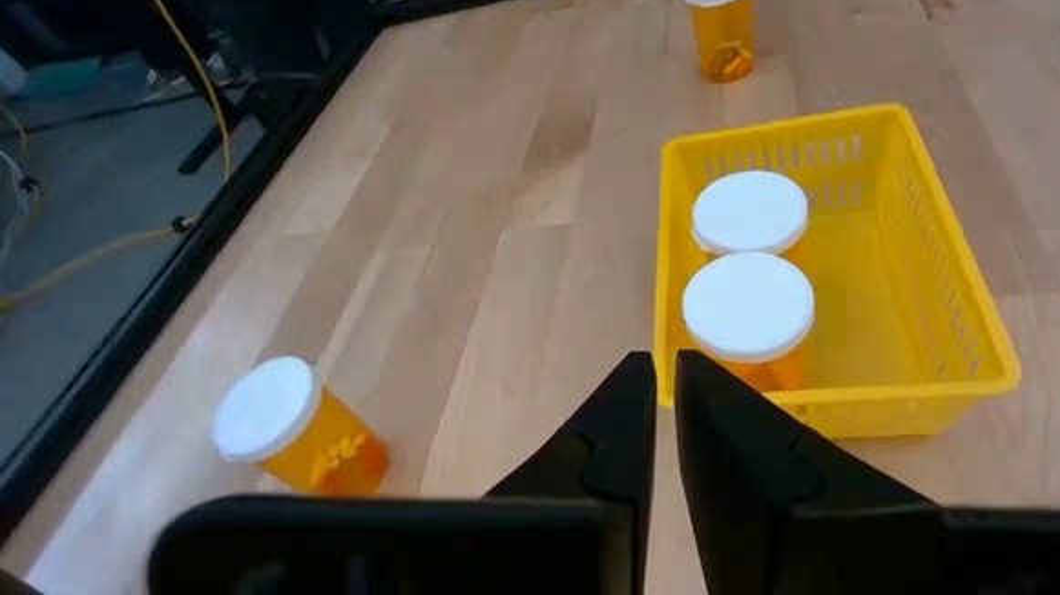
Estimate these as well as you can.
(1) If this photo were mirrored left to right, would the basket at [909, 351] end up on the left half?
Solution: yes
(2) Which side edge of the frame is the basket at [909, 351] farthest from: right or left?
Solution: left
